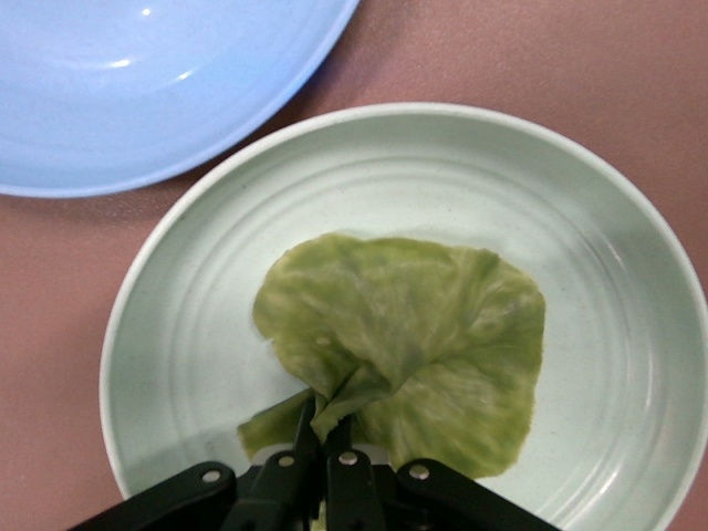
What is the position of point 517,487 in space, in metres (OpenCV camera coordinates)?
(0.061, 0.084, 0.163)

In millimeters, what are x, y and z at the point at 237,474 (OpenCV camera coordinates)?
(-45, 79, 162)

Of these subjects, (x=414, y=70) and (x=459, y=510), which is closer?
(x=459, y=510)

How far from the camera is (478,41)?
138 mm

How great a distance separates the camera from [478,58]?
139 millimetres

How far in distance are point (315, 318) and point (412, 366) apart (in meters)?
0.037

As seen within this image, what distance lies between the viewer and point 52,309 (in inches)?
6.28

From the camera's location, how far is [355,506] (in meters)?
0.090

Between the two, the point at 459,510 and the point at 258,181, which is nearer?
the point at 459,510

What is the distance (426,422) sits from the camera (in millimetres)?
150

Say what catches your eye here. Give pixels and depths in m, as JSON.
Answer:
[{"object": "plate", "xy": [199, 365], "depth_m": 0.154}, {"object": "green leaf", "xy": [409, 343], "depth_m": 0.146}]

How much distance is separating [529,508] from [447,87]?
0.158 meters

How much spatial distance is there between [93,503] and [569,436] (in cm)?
19.3

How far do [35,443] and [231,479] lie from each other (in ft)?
0.385

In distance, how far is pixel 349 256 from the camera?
146 mm

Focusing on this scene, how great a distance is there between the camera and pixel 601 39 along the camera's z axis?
0.138 metres

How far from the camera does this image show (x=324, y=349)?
0.150 metres
